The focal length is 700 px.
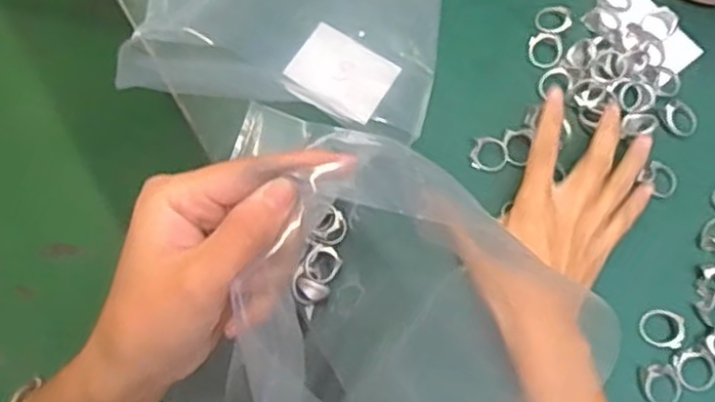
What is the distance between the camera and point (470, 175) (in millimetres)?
502

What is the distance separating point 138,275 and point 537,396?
0.25 m

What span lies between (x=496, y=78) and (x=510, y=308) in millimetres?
192

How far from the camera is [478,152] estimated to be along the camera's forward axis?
1.652ft

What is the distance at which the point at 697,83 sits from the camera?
0.54m

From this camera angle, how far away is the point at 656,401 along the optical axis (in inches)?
18.34

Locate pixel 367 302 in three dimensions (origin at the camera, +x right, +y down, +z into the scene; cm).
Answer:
(0.5, 6.6, 45.5)

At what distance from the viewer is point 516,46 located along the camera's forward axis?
22.04 inches

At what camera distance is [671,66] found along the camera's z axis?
1.782ft

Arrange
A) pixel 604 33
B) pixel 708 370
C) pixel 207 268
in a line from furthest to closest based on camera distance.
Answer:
pixel 604 33 > pixel 708 370 > pixel 207 268

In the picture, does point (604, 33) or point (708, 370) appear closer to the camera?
point (708, 370)

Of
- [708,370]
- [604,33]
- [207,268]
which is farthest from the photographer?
[604,33]

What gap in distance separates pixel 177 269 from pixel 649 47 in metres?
0.42

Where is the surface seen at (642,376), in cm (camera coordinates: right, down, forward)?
(17.7, 11.1, 47.0)

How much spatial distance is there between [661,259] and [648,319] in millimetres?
44

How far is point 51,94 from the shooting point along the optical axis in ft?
4.13

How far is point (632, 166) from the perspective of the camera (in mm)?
480

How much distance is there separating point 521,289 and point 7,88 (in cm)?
112.9

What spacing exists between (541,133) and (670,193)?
117mm

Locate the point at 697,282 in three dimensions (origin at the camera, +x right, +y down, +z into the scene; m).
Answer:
(0.221, 0.054, 0.493)

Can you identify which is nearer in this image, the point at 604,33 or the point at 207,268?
the point at 207,268

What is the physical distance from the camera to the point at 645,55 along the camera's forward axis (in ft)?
1.76
